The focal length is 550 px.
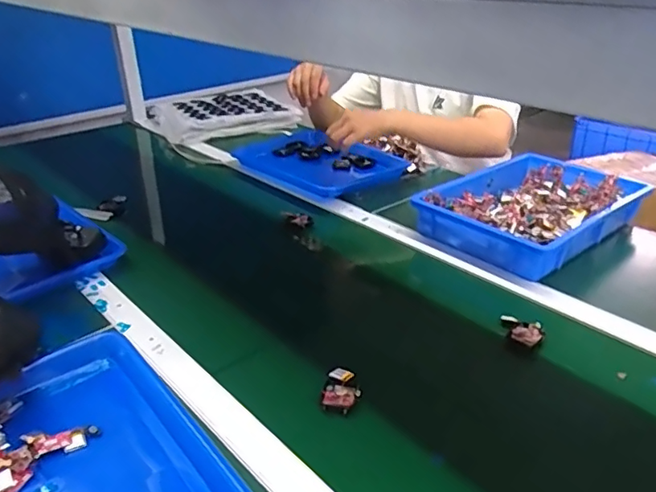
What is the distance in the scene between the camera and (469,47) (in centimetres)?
25.1

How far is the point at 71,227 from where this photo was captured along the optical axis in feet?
2.581

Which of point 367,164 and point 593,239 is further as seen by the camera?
point 367,164

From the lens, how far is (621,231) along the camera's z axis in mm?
891

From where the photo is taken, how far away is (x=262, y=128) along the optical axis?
1.352m

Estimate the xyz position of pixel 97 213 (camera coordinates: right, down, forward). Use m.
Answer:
(-0.403, -0.057, 0.957)

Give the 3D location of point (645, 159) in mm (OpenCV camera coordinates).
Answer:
(1284, -350, 2208)

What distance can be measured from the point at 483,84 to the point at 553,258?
55.2cm

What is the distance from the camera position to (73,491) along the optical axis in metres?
0.476

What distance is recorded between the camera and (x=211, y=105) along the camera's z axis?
142.8 centimetres

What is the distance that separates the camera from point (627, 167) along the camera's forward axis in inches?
85.94

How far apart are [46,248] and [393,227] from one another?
0.524 metres

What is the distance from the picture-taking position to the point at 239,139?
1345mm

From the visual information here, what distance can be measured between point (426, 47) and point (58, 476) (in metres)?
0.474

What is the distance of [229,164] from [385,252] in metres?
0.381

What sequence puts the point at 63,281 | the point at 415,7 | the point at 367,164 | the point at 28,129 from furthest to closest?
1. the point at 28,129
2. the point at 367,164
3. the point at 63,281
4. the point at 415,7

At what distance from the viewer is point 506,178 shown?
997 millimetres

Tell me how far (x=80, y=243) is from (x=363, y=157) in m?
0.571

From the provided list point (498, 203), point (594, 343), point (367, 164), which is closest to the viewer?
point (594, 343)

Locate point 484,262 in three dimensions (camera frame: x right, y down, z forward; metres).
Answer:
(0.226, 0.024, 0.789)

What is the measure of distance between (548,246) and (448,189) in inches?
8.56

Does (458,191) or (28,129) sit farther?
(28,129)
